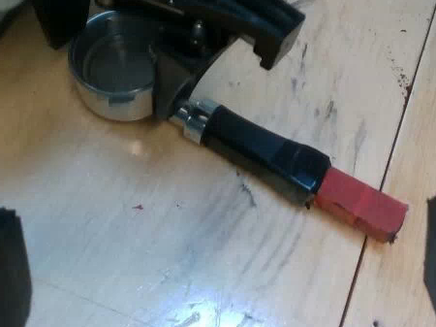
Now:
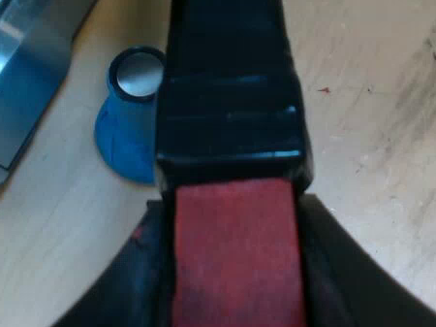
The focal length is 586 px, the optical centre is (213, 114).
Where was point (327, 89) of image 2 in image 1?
[140, 206]
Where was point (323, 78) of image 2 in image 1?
[138, 195]
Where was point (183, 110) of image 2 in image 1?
moved
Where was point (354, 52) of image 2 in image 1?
[167, 171]
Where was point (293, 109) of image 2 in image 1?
moved
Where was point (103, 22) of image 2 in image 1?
out of view
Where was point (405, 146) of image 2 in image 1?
[206, 256]
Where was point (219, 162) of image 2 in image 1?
moved
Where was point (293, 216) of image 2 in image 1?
on the gripper
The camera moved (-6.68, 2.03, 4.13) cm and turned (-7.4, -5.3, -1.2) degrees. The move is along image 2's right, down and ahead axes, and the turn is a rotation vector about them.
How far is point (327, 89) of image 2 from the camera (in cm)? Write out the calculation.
Match in image 1: (140, 206)
Lens distortion: small
Without the rotation = (140, 206) rotated by (7.4, 5.3, 1.2) degrees = (194, 128)
Shift in x = 194 - 327 = -133 px
Pixels from centre = 194 - 213 = -19 px
Depth = (focal length * move right - pixels from centre * move ahead) / shift = (586 * (-6.68) - (-19) * 4.13) / (-133) = (-3914.48 - (-78.47)) / (-133) = -3836.01 / (-133) = 28.8 cm
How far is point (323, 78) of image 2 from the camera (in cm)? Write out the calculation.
Match in image 1: (138, 195)
Lens distortion: small
Without the rotation = (138, 195) rotated by (7.4, 5.3, 1.2) degrees = (192, 117)
Shift in x = 192 - 323 = -131 px
Pixels from centre = 192 - 213 = -21 px
Depth = (focal length * move right - pixels from centre * move ahead) / shift = (586 * (-6.68) - (-21) * 4.13) / (-131) = (-3914.48 - (-86.73)) / (-131) = -3827.75 / (-131) = 29.2 cm
